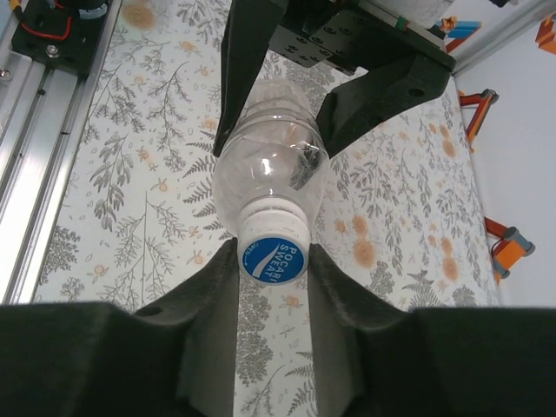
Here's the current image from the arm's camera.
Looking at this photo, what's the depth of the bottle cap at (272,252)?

~13.3 centimetres.

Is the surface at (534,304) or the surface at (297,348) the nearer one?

The surface at (297,348).

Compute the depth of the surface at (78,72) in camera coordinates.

~36.4 centimetres.

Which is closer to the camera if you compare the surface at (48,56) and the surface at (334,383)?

The surface at (334,383).

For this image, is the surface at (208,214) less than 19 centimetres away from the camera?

No.

